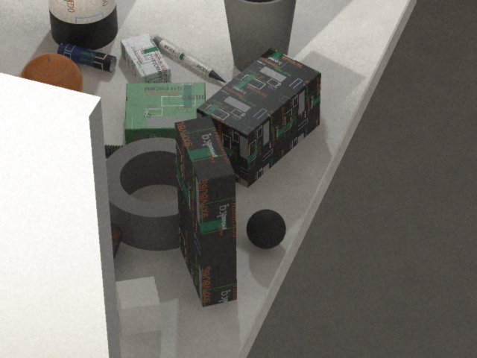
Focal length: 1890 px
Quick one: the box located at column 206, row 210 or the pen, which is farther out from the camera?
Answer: The pen
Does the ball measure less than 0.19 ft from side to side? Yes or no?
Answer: Yes
